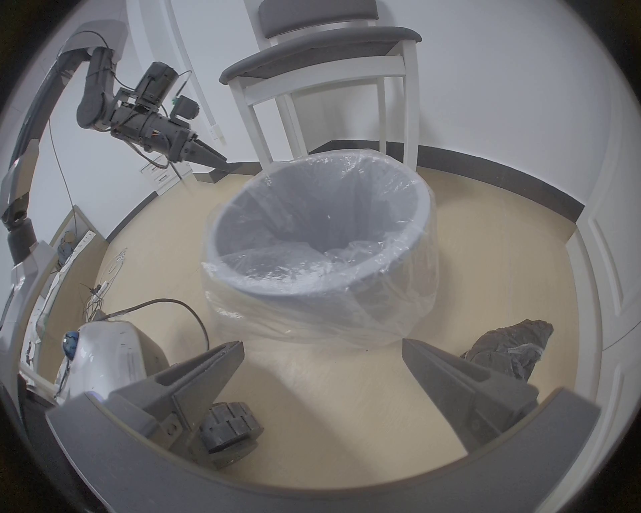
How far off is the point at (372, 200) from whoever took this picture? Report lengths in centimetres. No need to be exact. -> 22
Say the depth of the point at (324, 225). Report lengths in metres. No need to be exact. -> 0.29
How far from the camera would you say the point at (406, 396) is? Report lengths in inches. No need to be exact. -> 8
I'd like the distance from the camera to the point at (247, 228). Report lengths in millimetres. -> 205
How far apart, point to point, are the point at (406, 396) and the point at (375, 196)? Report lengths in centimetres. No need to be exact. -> 30
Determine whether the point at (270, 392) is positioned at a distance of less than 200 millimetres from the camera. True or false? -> False.
